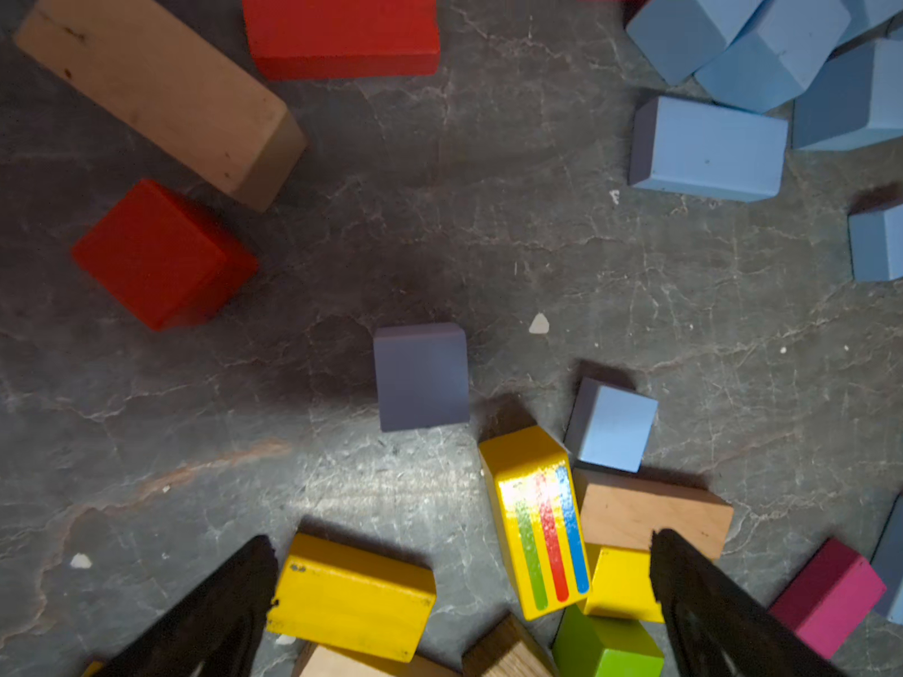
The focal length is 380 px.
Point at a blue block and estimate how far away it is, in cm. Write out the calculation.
Location: (710, 151)
Endpoints: (633, 139), (783, 160)
Size in pixels = sqrt((783 - 633)^2 + (160 - 139)^2) = 151 px
Physical size: about 6.3 cm
Depth = focal length * physical size / size in pixels = 380 * 6.3 / 151 = 15.9 cm
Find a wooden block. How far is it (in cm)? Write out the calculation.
Location: (131, 57)
Endpoints: (135, 129), (200, 37)
Size in pixels = sqrt((200 - 135)^2 + (129 - 37)^2) = 113 px
Physical size: about 2.9 cm
Depth = focal length * physical size / size in pixels = 380 * 2.9 / 113 = 9.8 cm
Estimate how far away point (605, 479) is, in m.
0.164
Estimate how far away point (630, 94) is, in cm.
15.5
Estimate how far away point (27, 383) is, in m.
0.129
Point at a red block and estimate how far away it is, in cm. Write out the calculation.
Location: (311, 38)
Endpoints: (248, 40), (439, 40)
Size in pixels = 439 - 248 = 191 px
Physical size: about 5.9 cm
Depth = focal length * physical size / size in pixels = 380 * 5.9 / 191 = 11.7 cm
